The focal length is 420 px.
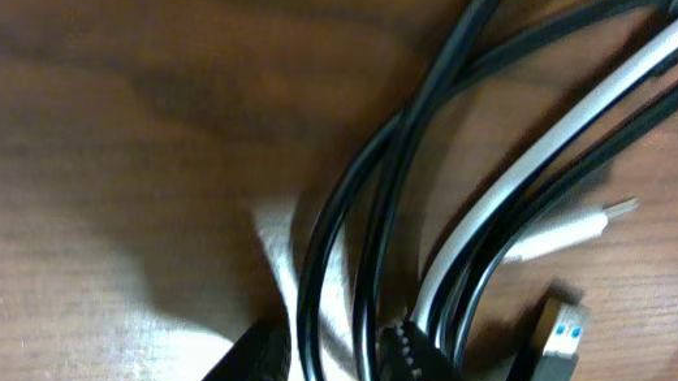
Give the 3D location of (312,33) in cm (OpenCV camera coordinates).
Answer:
(-0.4, -2.6, 6.9)

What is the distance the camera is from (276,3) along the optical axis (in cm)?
6.6

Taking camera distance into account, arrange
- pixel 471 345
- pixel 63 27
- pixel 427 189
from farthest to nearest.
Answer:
1. pixel 471 345
2. pixel 427 189
3. pixel 63 27

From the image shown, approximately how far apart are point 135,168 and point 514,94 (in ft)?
0.23

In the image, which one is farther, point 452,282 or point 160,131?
point 452,282

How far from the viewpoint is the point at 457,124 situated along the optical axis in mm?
80

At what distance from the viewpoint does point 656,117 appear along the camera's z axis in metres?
0.09

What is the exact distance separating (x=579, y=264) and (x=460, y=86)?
0.06 meters

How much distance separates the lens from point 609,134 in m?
0.09

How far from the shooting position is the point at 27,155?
0.07 meters

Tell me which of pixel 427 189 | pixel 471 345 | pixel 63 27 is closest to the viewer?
pixel 63 27

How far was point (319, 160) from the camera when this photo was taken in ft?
0.26

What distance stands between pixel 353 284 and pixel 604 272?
2.52 inches

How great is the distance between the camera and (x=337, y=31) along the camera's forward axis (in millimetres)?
70

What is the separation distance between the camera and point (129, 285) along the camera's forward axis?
83 millimetres

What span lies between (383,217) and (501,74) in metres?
0.03

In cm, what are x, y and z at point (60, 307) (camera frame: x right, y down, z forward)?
(-5.5, 2.3, 8.2)

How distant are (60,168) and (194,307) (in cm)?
3.7

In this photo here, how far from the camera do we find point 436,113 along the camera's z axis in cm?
7.8

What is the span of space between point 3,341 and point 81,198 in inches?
1.48

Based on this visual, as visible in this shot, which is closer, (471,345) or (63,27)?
(63,27)

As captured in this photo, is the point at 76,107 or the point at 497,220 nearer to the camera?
the point at 76,107

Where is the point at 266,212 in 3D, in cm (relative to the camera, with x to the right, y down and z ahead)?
(-1.4, 0.4, 8.1)
